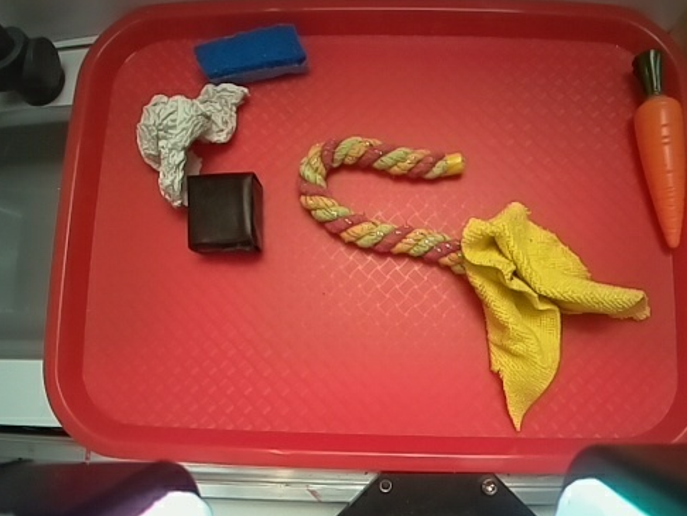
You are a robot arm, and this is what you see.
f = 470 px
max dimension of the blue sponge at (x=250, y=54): 7.6 centimetres
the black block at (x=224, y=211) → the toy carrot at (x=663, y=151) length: 29.4 centimetres
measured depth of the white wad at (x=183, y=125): 30.1 centimetres
